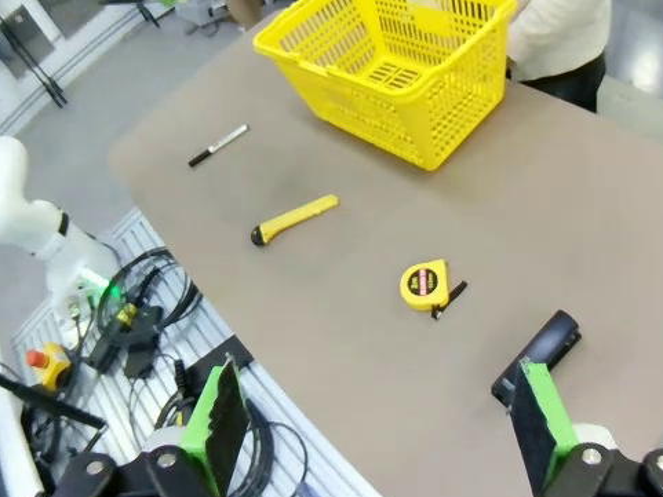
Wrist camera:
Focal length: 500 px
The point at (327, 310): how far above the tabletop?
0.0 cm
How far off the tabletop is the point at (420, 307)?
1.5 cm
